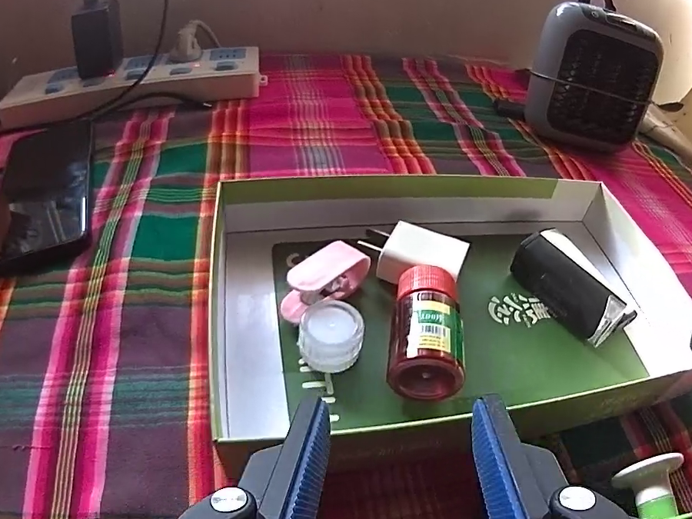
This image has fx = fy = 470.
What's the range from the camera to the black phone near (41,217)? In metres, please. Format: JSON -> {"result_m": 0.224}
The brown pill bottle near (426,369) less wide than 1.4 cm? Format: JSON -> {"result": false}
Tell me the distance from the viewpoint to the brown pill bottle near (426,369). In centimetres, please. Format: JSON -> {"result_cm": 17.9}
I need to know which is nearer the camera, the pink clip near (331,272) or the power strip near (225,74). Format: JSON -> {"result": "pink clip"}
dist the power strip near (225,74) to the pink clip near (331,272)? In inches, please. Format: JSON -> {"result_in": 10.0}
